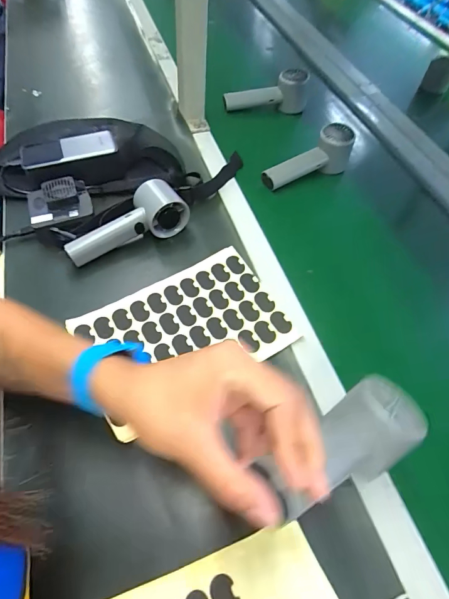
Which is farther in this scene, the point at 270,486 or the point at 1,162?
the point at 1,162

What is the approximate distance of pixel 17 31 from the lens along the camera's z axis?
98.6 centimetres

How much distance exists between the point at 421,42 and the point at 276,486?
1430mm

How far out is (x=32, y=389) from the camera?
0.264m

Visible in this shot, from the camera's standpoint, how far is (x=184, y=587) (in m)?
0.278

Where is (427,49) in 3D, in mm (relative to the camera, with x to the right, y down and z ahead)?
(649, -801, 1119)

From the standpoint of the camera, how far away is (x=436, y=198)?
604mm

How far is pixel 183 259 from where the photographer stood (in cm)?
46.7

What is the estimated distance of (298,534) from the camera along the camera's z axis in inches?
11.06

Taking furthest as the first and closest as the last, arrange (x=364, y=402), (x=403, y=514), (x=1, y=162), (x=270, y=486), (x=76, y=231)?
1. (x=1, y=162)
2. (x=76, y=231)
3. (x=403, y=514)
4. (x=364, y=402)
5. (x=270, y=486)

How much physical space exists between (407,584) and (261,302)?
28.0cm

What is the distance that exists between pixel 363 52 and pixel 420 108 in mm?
644

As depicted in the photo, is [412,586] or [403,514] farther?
[403,514]

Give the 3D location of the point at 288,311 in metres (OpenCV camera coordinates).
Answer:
(0.074, 0.014, 0.404)

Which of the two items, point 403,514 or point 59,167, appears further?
point 59,167

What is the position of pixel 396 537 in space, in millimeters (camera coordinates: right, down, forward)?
(145, 201, 296)

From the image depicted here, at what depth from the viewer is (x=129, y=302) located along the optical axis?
1.359ft

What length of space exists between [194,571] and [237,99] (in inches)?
27.43

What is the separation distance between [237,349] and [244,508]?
3.06 inches

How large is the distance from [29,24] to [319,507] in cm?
133.3

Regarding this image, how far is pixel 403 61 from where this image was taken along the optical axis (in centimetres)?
122.2

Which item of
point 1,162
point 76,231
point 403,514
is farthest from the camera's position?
point 1,162

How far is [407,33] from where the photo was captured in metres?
1.094
